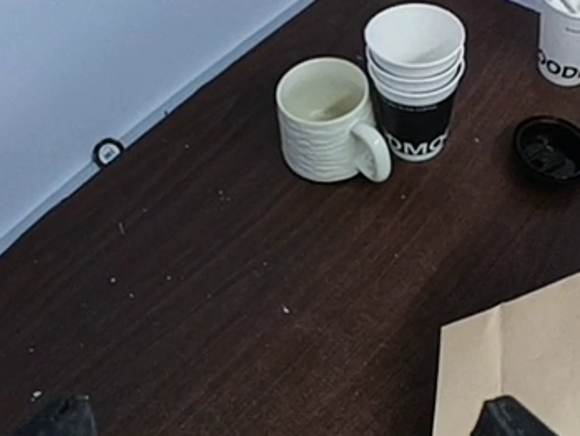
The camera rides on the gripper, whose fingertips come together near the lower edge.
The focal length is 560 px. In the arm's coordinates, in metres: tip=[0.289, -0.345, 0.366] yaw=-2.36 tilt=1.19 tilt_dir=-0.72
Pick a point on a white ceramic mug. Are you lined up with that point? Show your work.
White ceramic mug: at (333, 140)
Spot straight below the gripper: below the picture
Error right in the picture ~ -0.001 m
Error up in the picture ~ 0.333 m
Picture right, in the arm's axes = (cos(yaw), sin(yaw)) = (cos(-2.36), sin(-2.36)) = (-0.710, -0.704)
Picture up, in the arm's axes = (-sin(yaw), cos(yaw)) = (0.704, -0.710)
Move = error right * picture right + error up * picture up = -0.001 * (-0.710, -0.704) + 0.333 * (0.704, -0.710) = (0.235, -0.236) m
Target = tip + move = (0.289, -0.345) + (0.235, -0.236) = (0.524, -0.581) m
Distance to move = sqrt(0.235**2 + (-0.236)**2) = 0.333 m
Lined up (within 0.02 m)? 0.333 >= 0.02, so no
